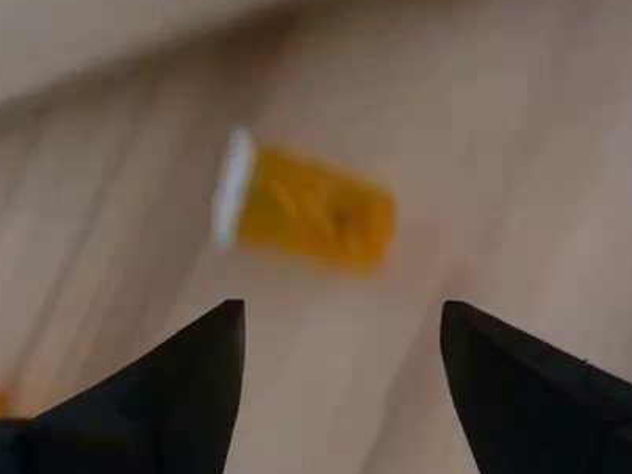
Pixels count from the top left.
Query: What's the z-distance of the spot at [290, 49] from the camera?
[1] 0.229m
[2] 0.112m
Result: 1
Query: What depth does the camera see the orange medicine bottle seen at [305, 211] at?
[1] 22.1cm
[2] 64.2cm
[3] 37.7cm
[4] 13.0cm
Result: 1
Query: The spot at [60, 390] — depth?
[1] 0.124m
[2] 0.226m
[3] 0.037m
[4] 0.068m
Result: 2
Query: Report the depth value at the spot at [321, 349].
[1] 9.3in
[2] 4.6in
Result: 1
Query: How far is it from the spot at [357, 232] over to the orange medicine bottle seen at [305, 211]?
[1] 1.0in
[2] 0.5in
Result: 1
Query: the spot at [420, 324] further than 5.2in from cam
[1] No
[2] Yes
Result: 2
